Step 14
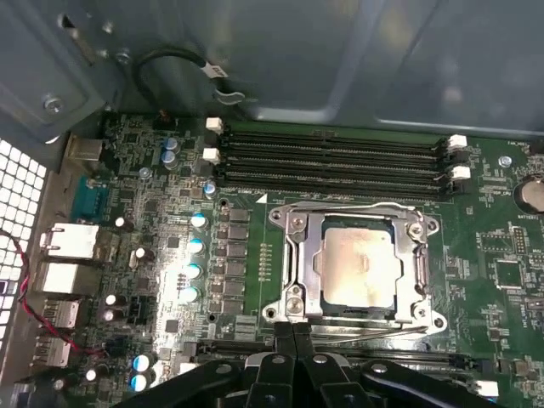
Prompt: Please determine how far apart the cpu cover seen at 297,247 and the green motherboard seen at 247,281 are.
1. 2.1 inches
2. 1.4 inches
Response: 2.

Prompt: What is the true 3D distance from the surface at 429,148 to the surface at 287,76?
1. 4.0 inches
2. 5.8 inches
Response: 1.

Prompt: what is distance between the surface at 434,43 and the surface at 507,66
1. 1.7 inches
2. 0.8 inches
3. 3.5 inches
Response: 1.

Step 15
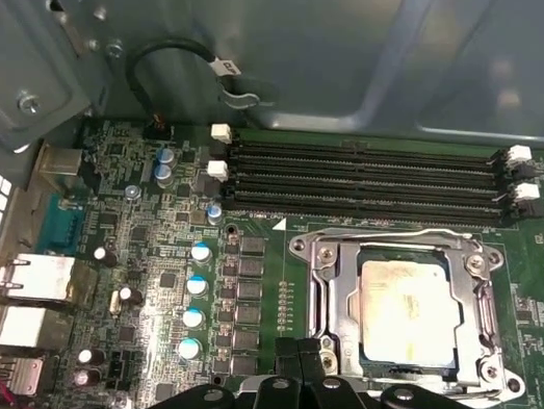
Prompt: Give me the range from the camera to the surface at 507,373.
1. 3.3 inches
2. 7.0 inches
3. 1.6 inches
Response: 2.

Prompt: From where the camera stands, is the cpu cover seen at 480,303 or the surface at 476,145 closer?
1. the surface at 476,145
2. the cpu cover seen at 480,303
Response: 2.

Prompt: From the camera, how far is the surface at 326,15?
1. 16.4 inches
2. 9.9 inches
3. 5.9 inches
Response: 3.

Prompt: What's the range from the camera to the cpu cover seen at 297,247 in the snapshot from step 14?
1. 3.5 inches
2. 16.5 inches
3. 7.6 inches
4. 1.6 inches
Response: 3.

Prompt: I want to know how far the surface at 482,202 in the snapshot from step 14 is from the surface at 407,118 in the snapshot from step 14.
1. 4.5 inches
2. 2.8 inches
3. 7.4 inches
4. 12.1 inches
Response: 2.

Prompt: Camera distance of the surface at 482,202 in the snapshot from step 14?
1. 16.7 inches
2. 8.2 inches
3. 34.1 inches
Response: 2.

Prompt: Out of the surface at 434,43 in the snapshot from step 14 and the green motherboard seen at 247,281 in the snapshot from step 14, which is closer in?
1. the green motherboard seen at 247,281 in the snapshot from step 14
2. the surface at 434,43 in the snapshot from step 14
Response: 2.

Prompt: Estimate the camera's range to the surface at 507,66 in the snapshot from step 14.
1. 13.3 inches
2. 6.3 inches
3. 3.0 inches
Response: 2.

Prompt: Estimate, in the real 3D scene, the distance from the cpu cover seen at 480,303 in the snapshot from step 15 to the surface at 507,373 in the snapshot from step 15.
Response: 1.2 inches

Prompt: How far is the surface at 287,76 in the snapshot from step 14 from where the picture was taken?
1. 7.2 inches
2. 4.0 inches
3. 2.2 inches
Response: 1.

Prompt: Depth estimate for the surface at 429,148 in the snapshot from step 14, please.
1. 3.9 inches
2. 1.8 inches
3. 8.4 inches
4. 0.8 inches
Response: 3.

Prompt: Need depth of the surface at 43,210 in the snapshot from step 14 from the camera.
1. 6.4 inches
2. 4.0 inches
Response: 1.

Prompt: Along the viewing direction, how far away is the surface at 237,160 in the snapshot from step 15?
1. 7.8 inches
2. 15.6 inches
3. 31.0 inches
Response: 1.

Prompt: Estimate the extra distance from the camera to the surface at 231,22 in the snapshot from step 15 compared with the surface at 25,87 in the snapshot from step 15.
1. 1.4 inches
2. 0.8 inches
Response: 2.

